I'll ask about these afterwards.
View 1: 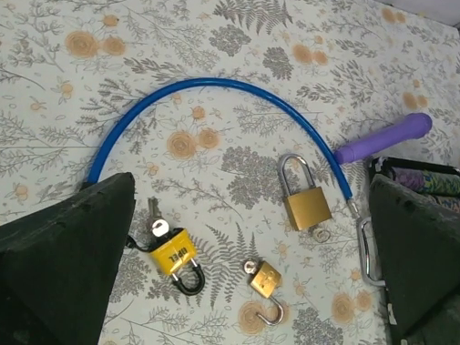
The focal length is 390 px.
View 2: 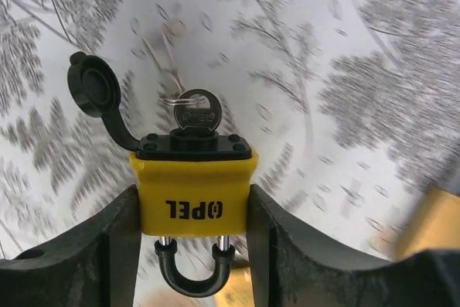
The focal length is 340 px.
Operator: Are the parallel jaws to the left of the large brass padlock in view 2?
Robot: yes
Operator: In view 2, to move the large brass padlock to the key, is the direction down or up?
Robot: up
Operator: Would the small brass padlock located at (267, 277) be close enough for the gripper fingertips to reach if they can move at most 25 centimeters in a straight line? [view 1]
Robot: no
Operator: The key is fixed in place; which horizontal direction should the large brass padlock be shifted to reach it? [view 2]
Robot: left
